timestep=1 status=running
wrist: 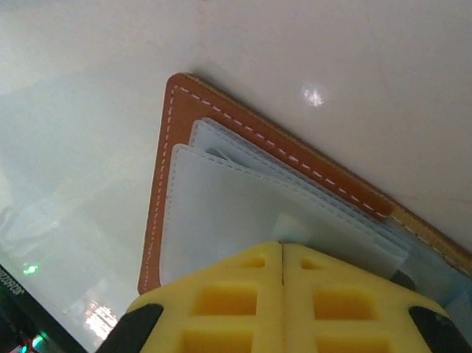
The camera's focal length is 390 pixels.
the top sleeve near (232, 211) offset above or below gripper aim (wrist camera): up by 6 mm
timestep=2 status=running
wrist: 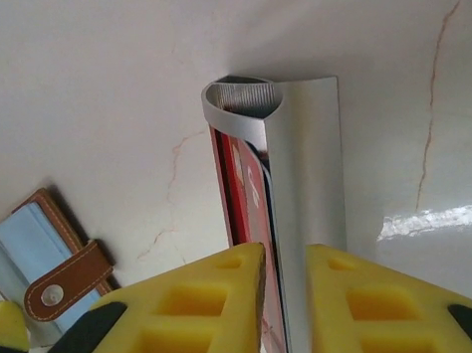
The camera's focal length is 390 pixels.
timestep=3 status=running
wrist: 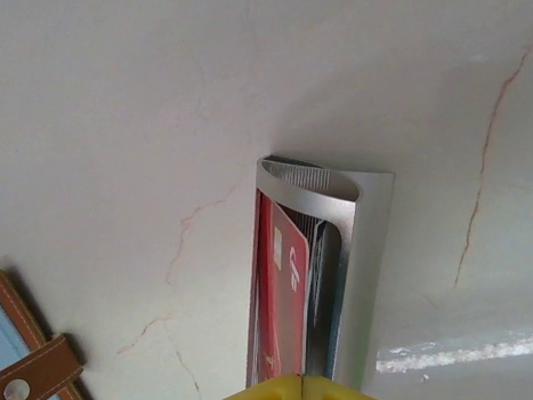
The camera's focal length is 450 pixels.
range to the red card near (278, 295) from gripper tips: 46 mm
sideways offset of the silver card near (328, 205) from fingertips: right by 6 mm
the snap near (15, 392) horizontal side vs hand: left
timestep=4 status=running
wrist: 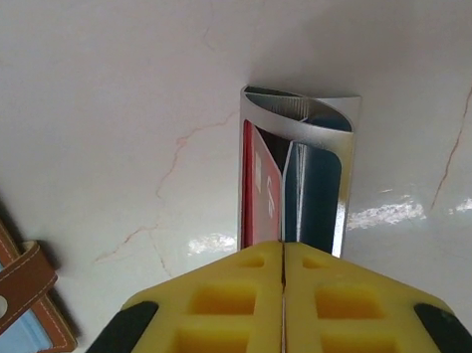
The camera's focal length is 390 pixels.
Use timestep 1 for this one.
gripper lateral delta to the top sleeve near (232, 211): left by 14 mm
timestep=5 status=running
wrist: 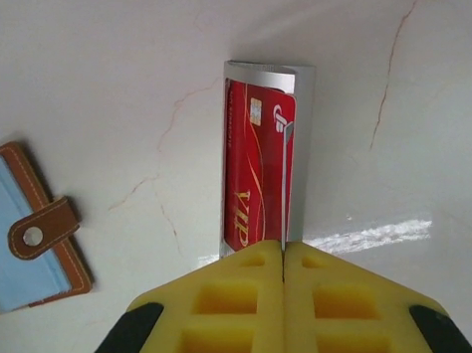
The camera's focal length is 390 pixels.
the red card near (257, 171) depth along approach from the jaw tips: 72 mm
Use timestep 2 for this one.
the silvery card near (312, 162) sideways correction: right by 9 mm
